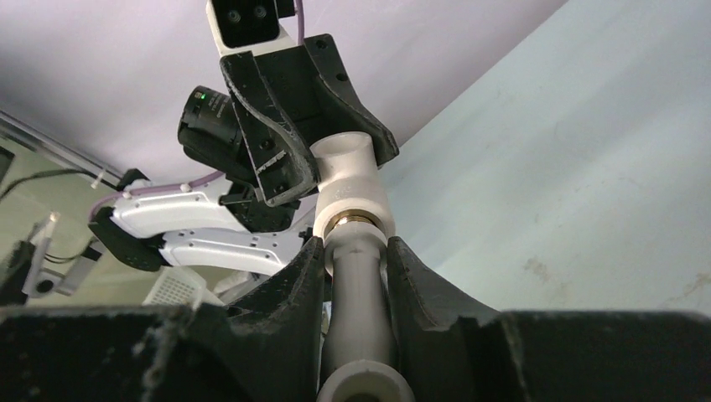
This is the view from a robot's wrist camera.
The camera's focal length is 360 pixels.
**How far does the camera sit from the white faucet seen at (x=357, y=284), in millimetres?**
119 mm.

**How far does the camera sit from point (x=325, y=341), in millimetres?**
99 mm.

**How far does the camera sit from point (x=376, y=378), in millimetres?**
76 mm.

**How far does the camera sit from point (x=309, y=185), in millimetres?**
171 mm.

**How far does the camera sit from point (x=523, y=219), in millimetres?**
476 mm.

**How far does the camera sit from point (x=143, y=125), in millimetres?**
655 mm.

